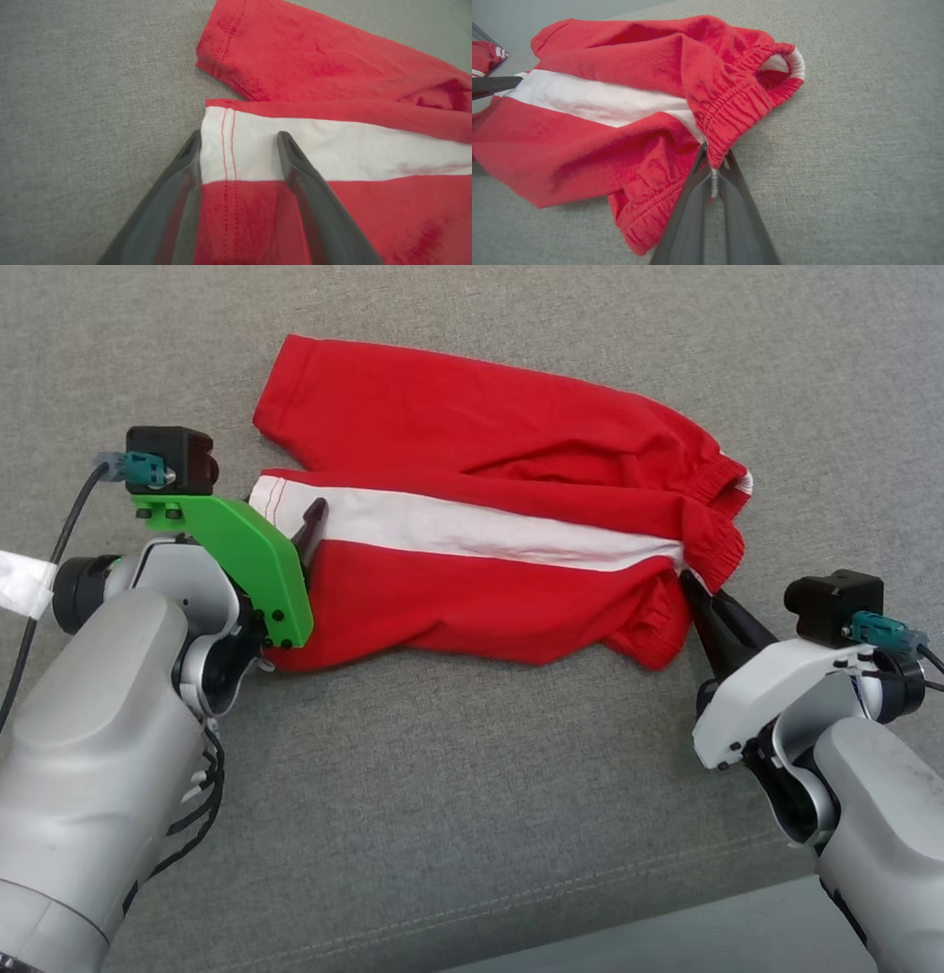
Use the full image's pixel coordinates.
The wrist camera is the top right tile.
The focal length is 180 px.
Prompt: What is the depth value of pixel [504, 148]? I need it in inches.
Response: 5.3

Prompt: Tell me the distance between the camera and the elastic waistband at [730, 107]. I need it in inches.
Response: 3.2

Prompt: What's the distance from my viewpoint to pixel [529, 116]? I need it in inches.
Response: 5.7

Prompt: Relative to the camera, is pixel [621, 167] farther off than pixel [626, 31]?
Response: No

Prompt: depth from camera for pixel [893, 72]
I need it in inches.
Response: 4.8

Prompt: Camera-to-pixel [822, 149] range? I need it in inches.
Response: 4.1

